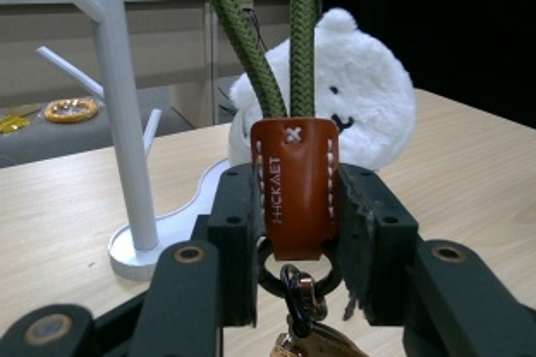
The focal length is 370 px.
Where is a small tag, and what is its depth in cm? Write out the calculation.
Pixel: (294, 155)
Endpoints: (294, 119), (294, 260)
Apparent size = 260 − 119 = 141 px
Real size ≈ 3.7 cm
Depth = focal length × real size ÷ apparent size = 370 × 3.7 ÷ 141 = 9.7 cm
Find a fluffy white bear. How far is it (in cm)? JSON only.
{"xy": [363, 84], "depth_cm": 30.2}
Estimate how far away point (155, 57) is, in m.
1.54
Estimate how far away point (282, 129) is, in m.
0.10
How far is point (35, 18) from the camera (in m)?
1.25
